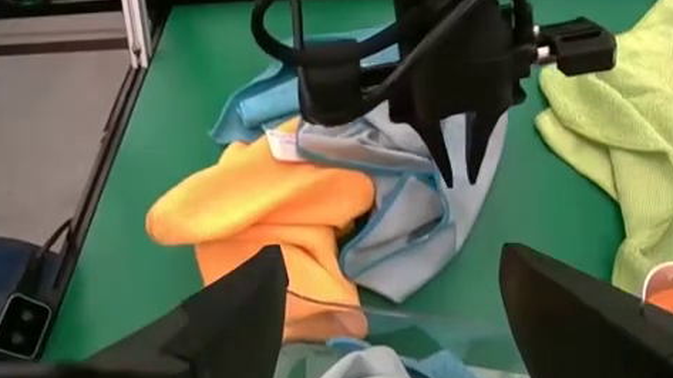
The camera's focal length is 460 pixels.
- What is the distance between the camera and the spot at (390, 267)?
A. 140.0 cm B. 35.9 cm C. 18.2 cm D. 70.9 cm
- B
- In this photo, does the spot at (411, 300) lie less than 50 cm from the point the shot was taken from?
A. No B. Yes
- B
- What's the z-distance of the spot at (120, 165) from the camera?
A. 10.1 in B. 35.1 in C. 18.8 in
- C
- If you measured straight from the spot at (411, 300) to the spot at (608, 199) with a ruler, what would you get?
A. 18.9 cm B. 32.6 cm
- A
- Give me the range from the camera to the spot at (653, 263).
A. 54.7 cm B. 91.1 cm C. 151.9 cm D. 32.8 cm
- D
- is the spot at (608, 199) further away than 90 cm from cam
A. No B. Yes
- A
